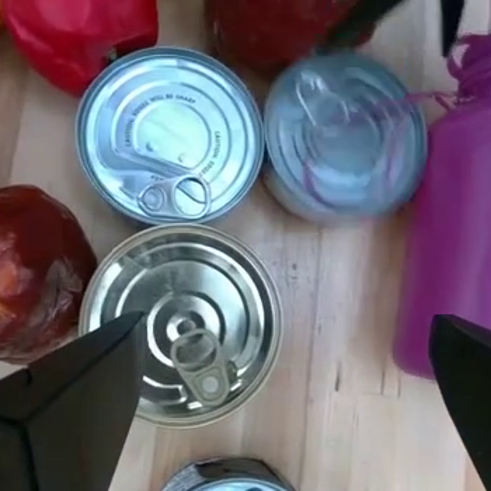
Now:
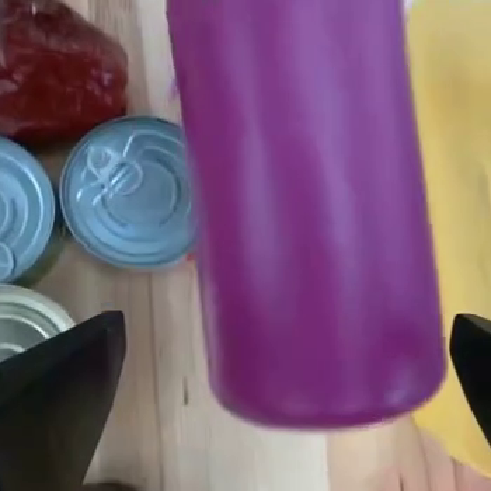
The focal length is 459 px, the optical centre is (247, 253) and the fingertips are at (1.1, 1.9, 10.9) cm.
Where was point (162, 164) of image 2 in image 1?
[370, 112]
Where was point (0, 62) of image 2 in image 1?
out of view
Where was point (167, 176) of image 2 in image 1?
[372, 126]
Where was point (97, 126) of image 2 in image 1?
[313, 62]
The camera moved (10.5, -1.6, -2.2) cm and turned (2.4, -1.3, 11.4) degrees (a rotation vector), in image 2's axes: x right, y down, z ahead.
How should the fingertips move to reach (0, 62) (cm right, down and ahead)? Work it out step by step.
Same point in image 1: out of view, so can't triangulate
Depth ~ 21.4 cm
Right of the camera = (x - centre x) * depth / focal length = (0 - 247) * 21.4 / 459 = -11.5 cm
Down from the camera = (y - centre y) * depth / focal length = (62 - 253) * 21.4 / 459 = -8.9 cm
Offset = (right, down, depth) - fingertips = (-11.5, -8.9, 21.4) - (1.1, 1.9, 10.9) = (-12.6, -10.8, 10.5) cm
Is that point where the fingertips would close? no
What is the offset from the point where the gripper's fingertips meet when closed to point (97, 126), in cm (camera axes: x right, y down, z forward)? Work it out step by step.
Same point in image 1: (313, 62)
Lens distortion: small
Without the rotation = (313, 62) rotated by (-2.4, 1.3, -11.4) degrees = (286, 74)
Parallax in x = 286 - 97 = 189 px
Pixels from centre = 286 - 247 = 39 px
Depth = (focal length * move right - pixels from centre * move ahead) / parallax = (459 * 10.5 - 39 * (-2.2)) / 189 = (4819.5 - (-85.8)) / 189 = 4905.3 / 189 = 26.0 cm
Right of the camera = (x - centre x) * depth / focal length = (97 - 247) * 26.0 / 459 = -8.5 cm
Down from the camera = (y - centre y) * depth / focal length = (126 - 253) * 26.0 / 459 = -7.2 cm
Offset = (right, down, depth) - fingertips = (-8.5, -7.2, 26.0) - (1.1, 1.9, 10.9) = (-9.6, -9.1, 15.1) cm
Is that point where the fingertips would close? no
